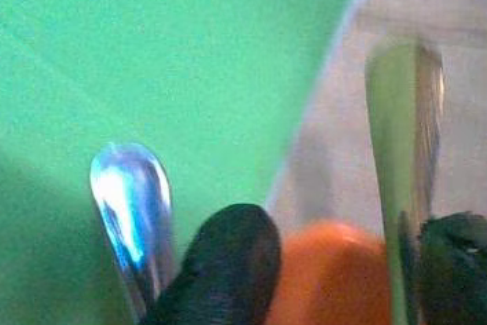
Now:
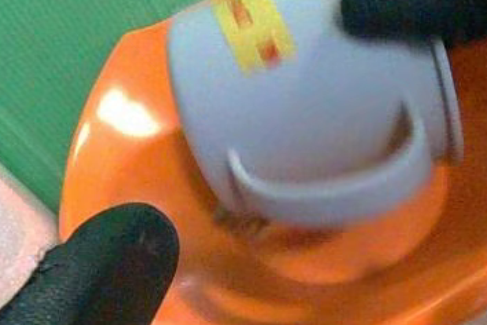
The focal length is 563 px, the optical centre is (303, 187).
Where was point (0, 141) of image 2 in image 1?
out of view
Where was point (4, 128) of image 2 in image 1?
out of view
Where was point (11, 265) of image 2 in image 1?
out of view
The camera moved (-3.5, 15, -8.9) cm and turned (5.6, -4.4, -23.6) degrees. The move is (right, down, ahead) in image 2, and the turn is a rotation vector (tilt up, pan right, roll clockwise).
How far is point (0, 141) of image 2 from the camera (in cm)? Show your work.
In image 1: out of view, so can't triangulate
Estimated depth ≈ 25.3 cm
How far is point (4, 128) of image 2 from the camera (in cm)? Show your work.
In image 1: out of view, so can't triangulate
Estimated depth ≈ 25.2 cm
